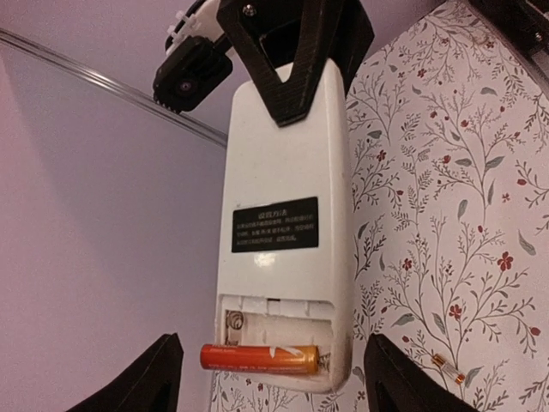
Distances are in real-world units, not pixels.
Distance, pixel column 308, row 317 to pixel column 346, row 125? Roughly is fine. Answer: Approximately 7 cm.
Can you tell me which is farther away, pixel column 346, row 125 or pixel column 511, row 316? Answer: Pixel column 511, row 316 lies farther out.
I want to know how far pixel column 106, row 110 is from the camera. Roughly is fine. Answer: Its depth is about 69 cm.
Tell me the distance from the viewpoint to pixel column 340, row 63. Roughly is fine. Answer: Approximately 12 cm.
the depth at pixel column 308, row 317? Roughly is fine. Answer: Approximately 9 cm.
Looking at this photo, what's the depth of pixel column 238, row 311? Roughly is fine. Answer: Pixel column 238, row 311 sits about 11 cm away.
